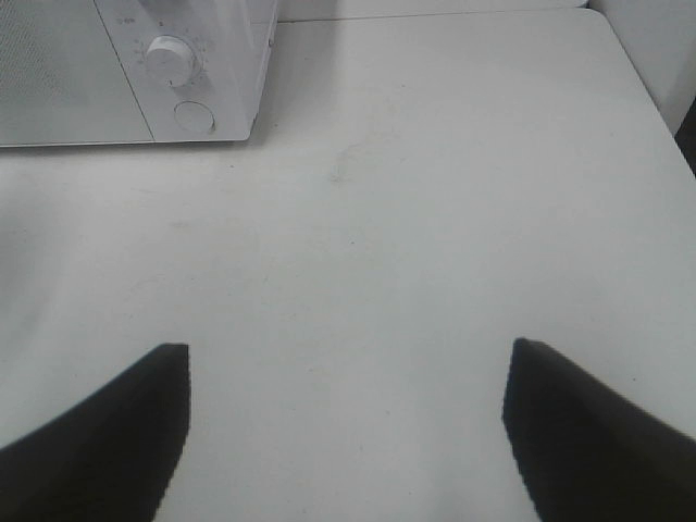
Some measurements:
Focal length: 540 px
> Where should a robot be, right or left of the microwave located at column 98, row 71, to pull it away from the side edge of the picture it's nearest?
Right
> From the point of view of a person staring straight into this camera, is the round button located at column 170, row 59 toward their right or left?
Right
